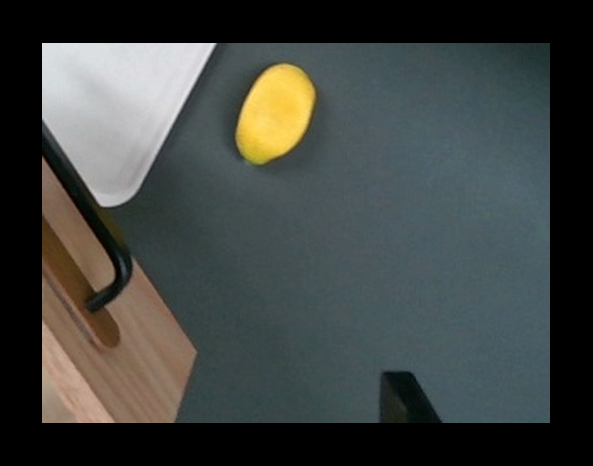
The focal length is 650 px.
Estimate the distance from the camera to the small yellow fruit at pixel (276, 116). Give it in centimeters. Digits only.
51.3
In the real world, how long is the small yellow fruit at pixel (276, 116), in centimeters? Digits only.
8.5
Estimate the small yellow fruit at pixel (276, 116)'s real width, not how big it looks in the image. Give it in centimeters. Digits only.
5.7
